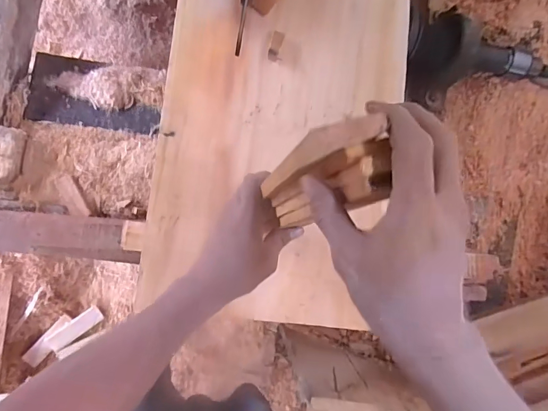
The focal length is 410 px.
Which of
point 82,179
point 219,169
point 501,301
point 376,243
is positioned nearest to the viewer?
point 376,243

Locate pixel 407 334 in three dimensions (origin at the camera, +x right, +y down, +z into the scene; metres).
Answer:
(0.079, 0.077, 0.253)

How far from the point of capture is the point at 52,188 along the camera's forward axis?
0.658m

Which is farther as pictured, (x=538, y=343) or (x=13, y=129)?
(x=538, y=343)

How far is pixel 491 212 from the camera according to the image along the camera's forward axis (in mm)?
947

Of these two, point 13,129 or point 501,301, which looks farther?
point 501,301

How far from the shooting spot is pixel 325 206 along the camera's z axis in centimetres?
26.6

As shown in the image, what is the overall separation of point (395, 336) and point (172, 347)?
0.207m

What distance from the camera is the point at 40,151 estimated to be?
66.5cm

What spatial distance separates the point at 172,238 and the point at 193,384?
72.6cm

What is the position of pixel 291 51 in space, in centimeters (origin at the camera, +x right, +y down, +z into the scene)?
(2.6, -24.0, 64.9)

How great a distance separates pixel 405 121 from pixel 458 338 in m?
0.133

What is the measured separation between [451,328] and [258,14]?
562 mm

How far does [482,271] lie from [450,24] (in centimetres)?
44.9

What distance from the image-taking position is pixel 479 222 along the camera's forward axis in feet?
2.531

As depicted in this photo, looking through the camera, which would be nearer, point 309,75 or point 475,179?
point 309,75

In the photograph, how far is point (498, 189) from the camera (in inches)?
37.36

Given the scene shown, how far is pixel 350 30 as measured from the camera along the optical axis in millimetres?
675

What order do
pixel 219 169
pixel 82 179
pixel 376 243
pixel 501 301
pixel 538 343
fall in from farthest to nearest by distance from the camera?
pixel 501 301 → pixel 538 343 → pixel 82 179 → pixel 219 169 → pixel 376 243

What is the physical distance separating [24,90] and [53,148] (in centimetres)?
12.2

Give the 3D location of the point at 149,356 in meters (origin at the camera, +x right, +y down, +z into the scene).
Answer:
(-0.108, 0.130, 0.351)

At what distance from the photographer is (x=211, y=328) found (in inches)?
45.75

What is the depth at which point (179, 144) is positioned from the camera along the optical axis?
0.604 m
